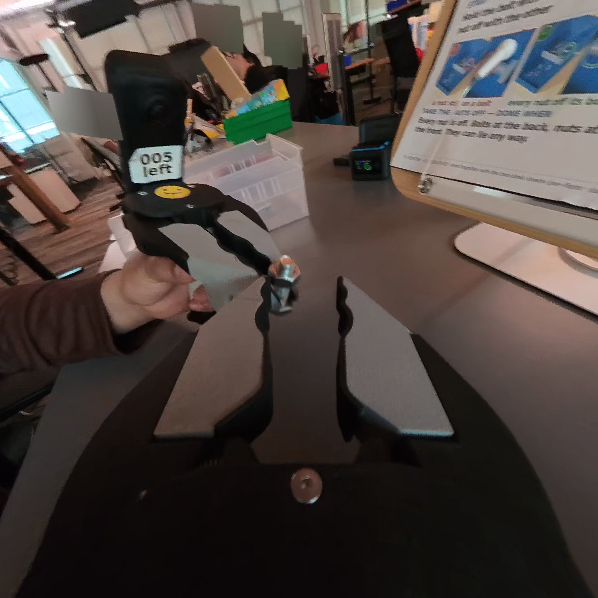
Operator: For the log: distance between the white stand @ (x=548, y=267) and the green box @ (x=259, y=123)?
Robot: 46.3 in
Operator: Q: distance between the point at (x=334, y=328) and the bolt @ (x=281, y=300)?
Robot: 4.0 in
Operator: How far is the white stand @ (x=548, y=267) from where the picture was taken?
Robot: 9.0 in
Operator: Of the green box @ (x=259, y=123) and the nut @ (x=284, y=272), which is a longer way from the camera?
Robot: The green box
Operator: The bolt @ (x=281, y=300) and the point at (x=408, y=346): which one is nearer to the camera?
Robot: The point at (x=408, y=346)
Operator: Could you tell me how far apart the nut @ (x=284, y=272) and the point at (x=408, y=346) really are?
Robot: 3.2 in
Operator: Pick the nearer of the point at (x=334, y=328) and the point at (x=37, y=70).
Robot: The point at (x=334, y=328)
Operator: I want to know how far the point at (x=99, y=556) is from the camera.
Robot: 1.6 in
